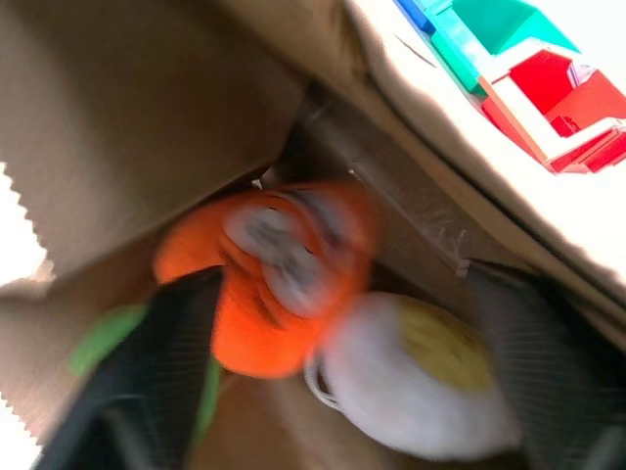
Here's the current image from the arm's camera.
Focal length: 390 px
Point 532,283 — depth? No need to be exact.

Maybe 7 centimeters.

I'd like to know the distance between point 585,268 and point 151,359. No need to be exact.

Approximately 7 centimeters.

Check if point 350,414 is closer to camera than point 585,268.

No

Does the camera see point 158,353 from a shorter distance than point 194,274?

Yes

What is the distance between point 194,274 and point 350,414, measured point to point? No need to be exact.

Roughly 9 centimeters in a straight line.

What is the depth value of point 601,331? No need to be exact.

Roughly 7 centimeters.

